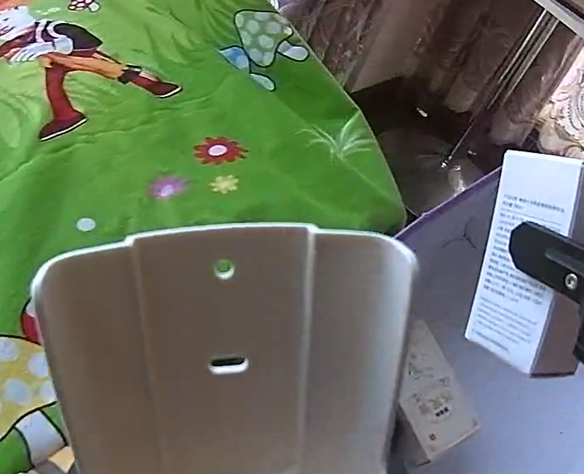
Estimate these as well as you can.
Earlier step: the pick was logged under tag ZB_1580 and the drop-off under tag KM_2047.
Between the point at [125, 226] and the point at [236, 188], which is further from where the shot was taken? the point at [236, 188]
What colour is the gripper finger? Black
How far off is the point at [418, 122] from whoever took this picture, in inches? 65.3 inches
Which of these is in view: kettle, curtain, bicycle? Curtain
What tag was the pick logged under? The pick was logged under tag ZB_1580.
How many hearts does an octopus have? Three hearts
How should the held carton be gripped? Gently, by its sides
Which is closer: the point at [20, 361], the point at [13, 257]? the point at [20, 361]
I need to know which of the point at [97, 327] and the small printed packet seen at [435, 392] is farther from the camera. the small printed packet seen at [435, 392]
